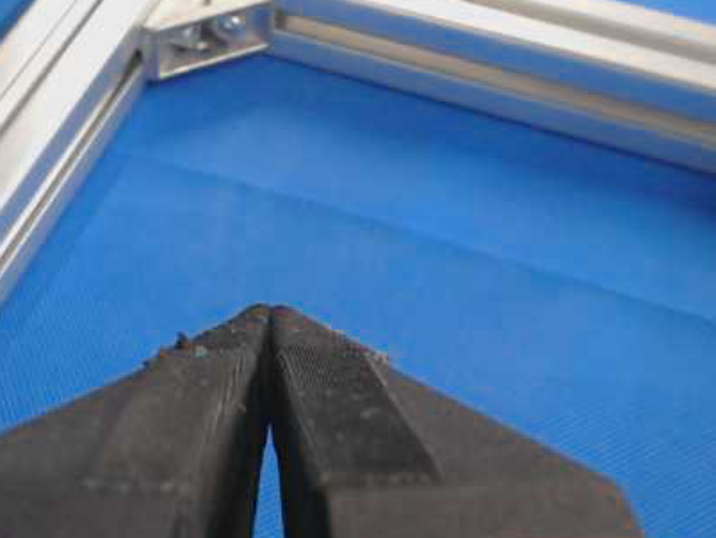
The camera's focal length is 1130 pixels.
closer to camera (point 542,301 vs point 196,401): Point 196,401
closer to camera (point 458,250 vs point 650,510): Point 650,510
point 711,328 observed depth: 297 mm
